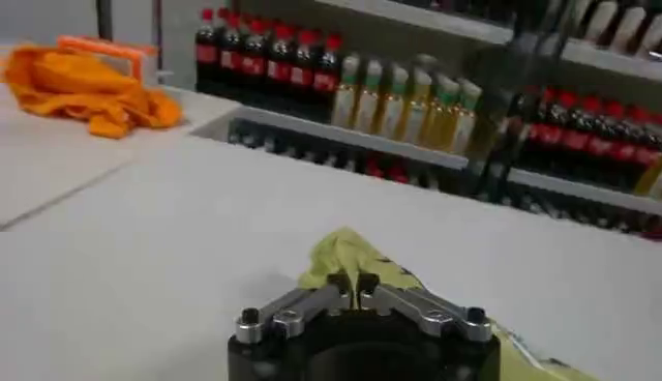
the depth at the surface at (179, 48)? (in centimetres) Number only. 106.6
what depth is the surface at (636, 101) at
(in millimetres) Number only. 1227
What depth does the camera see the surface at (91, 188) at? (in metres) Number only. 0.347
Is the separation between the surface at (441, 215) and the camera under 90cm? Yep
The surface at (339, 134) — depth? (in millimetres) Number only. 1014
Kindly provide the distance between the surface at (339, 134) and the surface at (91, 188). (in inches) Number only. 29.2
